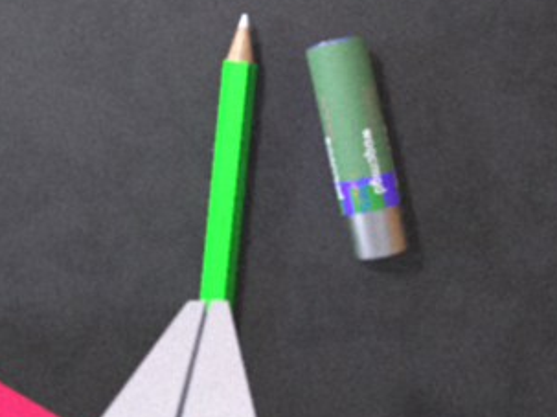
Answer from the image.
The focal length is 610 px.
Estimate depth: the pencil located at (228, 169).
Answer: 18.6 centimetres.
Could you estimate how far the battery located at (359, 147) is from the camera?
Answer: 17.5 centimetres.
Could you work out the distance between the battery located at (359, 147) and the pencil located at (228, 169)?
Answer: 4.1 centimetres.
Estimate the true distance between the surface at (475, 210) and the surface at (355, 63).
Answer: 6.3 centimetres.
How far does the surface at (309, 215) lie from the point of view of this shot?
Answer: 19.7 centimetres.
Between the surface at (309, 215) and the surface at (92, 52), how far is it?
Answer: 8.7 centimetres.
